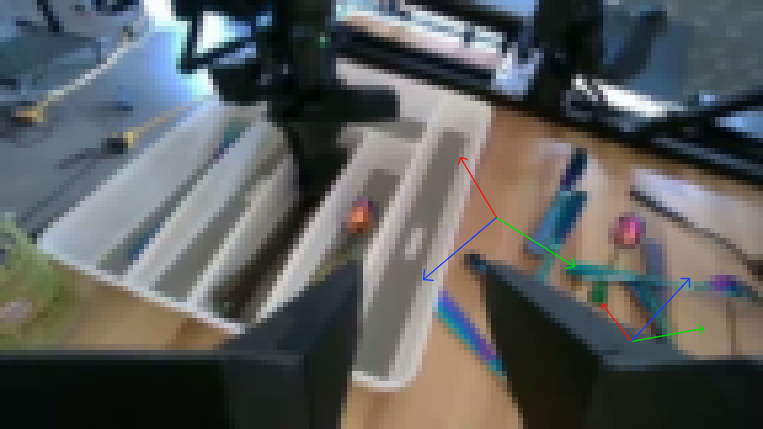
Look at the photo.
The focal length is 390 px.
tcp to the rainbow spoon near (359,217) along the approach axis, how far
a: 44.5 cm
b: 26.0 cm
b
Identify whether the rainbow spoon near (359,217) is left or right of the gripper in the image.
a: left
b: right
a
